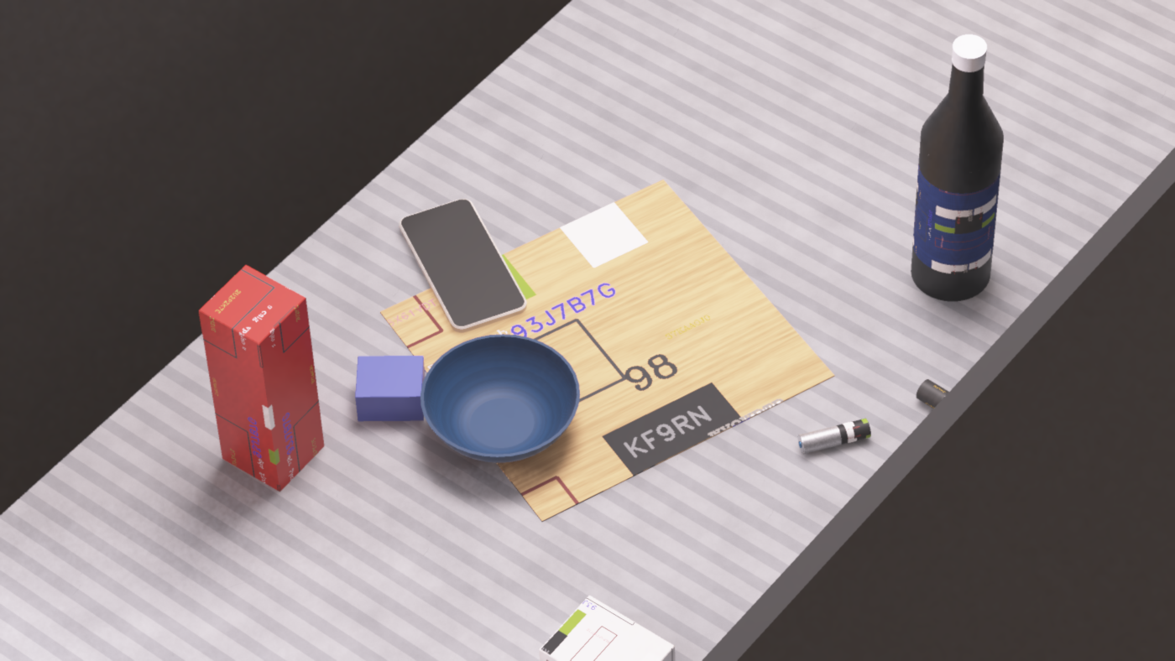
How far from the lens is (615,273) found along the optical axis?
3370 millimetres

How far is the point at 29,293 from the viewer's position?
136.85 inches

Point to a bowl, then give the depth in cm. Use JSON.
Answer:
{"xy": [500, 398], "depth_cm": 326.6}

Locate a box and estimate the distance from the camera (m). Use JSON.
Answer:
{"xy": [263, 377], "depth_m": 3.084}

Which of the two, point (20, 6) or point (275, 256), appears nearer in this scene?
point (20, 6)

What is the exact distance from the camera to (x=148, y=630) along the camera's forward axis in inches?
122.40

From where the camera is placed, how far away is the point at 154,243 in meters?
3.62

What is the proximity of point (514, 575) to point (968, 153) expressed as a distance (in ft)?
1.84

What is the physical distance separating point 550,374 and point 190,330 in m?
0.63

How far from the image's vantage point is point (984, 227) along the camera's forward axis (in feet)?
10.74

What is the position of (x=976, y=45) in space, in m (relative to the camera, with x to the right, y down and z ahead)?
(0.346, -0.253, 3.137)

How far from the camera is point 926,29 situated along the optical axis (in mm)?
3579

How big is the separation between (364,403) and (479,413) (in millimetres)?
107

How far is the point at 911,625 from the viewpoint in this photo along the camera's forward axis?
2797 mm

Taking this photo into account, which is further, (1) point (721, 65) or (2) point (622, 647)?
(1) point (721, 65)

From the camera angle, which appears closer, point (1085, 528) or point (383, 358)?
point (1085, 528)

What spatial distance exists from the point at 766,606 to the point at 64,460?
92.6 centimetres

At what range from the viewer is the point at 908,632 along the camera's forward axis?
279.9 cm

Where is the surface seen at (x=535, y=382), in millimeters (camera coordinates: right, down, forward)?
(-49, 48, 3265)
